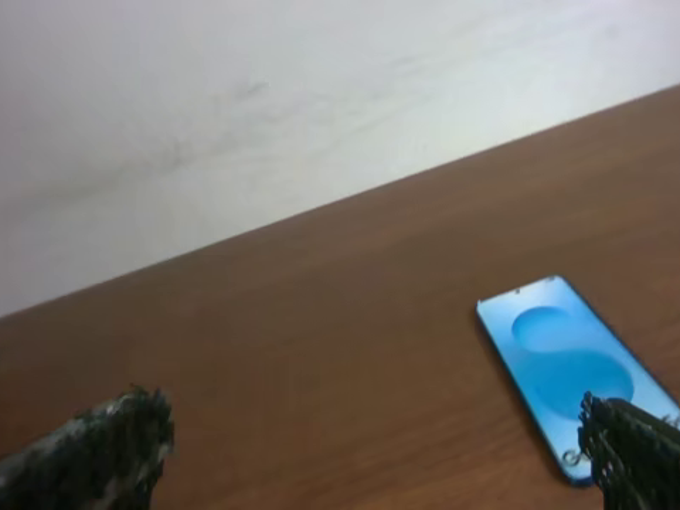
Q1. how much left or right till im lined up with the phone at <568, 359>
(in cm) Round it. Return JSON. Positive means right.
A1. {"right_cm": 12}

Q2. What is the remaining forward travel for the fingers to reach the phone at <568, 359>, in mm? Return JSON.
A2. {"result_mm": 171}

